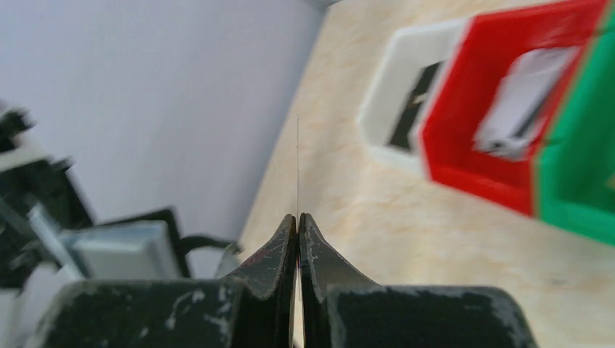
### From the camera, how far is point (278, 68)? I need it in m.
About 0.83 m.

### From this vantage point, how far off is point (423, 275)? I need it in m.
About 0.37 m.

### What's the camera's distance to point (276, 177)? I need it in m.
About 0.76 m.

